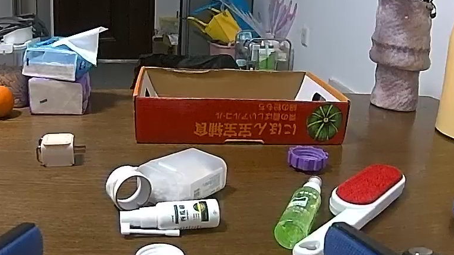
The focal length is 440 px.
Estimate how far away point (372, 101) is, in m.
0.91
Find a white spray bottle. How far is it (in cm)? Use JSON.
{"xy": [172, 217], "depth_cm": 41.8}
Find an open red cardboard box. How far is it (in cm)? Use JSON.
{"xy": [240, 120], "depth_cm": 64.9}
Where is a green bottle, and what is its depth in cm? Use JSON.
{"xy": [297, 214], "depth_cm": 40.7}
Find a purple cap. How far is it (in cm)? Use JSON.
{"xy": [307, 159], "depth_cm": 56.1}
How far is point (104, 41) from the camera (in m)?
5.05
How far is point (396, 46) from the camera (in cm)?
82.4
